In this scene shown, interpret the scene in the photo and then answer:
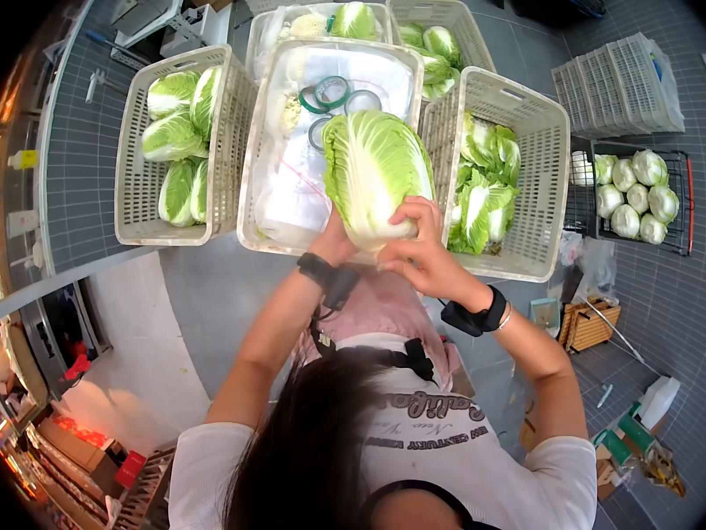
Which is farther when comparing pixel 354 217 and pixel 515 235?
pixel 515 235

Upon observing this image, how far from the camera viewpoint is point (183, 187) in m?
0.836

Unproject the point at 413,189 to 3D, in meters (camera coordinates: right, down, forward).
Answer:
(0.071, -0.091, 0.309)

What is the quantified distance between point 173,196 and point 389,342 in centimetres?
91.0

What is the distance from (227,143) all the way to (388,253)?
26.92 inches

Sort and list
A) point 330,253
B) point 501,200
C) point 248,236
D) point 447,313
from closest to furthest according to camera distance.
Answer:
point 447,313 < point 330,253 < point 248,236 < point 501,200

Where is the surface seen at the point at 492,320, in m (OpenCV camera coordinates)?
(0.177, 0.070, 0.309)

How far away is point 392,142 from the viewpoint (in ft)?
1.021

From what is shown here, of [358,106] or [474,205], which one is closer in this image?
[358,106]

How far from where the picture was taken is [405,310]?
541mm

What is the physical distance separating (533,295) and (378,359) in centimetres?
157.7

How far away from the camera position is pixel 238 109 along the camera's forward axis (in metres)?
0.739

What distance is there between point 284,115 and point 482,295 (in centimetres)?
63.2

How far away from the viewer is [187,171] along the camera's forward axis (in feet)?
2.759

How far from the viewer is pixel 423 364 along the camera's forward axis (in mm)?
397

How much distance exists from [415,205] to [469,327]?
20.1 cm

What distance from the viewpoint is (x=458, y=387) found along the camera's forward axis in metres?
1.481

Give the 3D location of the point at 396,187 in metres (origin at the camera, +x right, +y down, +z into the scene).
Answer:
(0.050, -0.092, 0.308)

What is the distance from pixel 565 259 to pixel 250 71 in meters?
2.190

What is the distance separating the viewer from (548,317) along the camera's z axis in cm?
153.6

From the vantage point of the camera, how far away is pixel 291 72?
60.1 cm

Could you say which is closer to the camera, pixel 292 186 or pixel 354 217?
pixel 354 217

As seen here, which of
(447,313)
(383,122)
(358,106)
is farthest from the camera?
(358,106)
